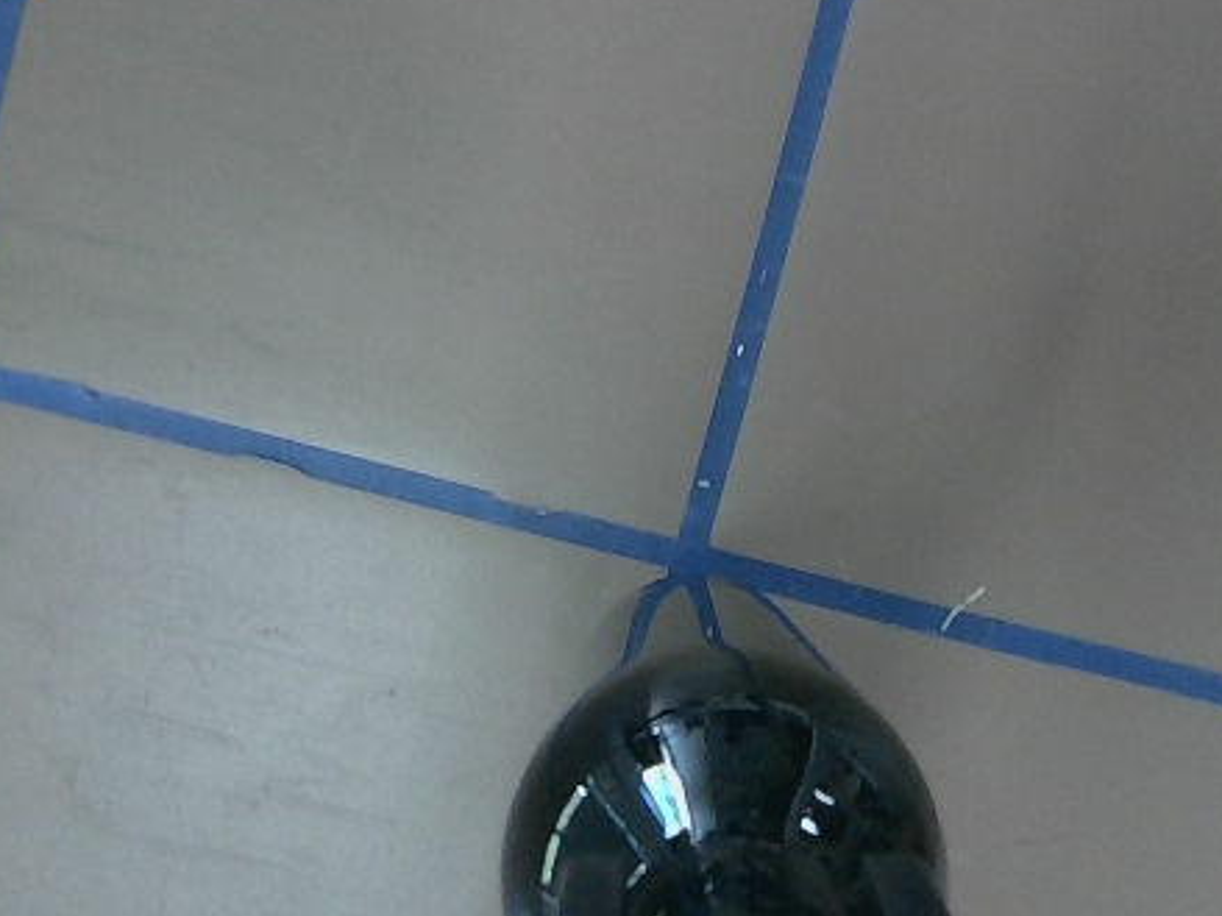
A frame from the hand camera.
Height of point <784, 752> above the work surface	21.3 centimetres
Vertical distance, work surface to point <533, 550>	0.0 centimetres
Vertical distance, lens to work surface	40.0 centimetres
